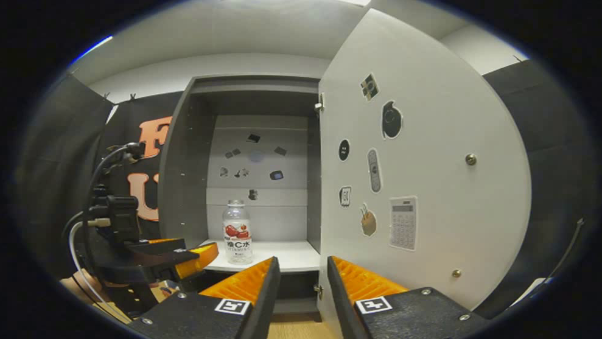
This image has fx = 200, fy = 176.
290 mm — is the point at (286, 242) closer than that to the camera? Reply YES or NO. NO
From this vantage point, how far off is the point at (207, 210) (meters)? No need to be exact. Around 0.68 m.
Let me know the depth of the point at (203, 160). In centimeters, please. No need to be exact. The point at (203, 160) sits about 66 cm away.
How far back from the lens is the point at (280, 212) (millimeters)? 744 mm, roughly.
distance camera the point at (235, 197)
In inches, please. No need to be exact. 28 in or so.
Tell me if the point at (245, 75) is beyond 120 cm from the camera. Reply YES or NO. NO
